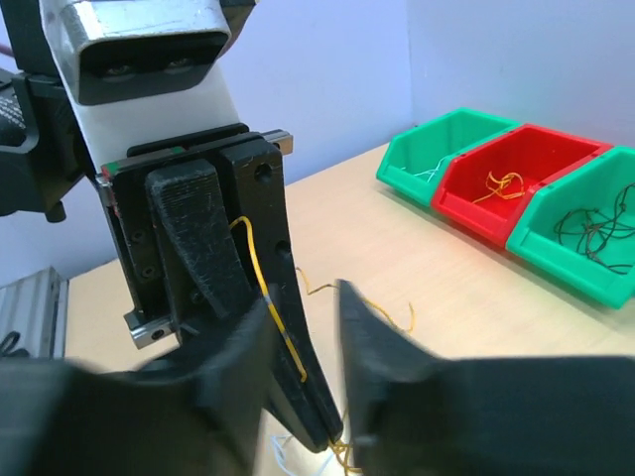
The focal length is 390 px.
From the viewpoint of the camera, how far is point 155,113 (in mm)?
145

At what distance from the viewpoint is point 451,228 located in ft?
1.688

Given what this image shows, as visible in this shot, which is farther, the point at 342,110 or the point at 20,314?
the point at 342,110

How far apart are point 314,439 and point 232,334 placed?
0.277 ft

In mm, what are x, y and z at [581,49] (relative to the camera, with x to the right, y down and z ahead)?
(329, -239, 485)

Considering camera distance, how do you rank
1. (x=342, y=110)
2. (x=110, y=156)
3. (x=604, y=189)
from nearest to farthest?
(x=110, y=156)
(x=604, y=189)
(x=342, y=110)

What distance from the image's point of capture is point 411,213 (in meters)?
0.558

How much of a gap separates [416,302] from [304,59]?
47.1 centimetres

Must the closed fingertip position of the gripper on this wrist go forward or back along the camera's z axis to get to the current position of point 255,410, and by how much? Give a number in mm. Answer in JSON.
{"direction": "back", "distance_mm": 54}

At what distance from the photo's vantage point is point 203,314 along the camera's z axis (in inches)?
6.97

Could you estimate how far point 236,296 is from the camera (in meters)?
0.150

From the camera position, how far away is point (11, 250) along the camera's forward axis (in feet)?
1.974

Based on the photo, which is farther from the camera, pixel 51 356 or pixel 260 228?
pixel 51 356

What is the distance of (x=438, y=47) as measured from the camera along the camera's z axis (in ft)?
2.280

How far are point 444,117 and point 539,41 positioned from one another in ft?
0.508

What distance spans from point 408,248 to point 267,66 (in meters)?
0.389

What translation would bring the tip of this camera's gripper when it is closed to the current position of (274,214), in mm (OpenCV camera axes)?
(-13, -29, 8)

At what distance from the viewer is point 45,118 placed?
194 mm

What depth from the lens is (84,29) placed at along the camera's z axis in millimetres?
94

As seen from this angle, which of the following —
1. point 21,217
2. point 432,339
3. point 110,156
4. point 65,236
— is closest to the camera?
point 110,156

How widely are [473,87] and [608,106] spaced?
0.225 m

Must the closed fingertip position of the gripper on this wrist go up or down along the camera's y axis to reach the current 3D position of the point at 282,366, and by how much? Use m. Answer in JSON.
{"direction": "down", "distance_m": 0.030}

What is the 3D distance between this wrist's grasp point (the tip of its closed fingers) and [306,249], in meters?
0.392

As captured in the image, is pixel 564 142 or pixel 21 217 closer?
pixel 564 142

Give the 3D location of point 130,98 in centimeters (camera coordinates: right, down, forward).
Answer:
(-6.7, -5.0, 13.9)

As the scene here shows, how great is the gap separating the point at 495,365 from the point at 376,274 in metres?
0.443

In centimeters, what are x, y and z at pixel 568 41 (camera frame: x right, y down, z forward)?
(31.8, -25.5, 49.5)
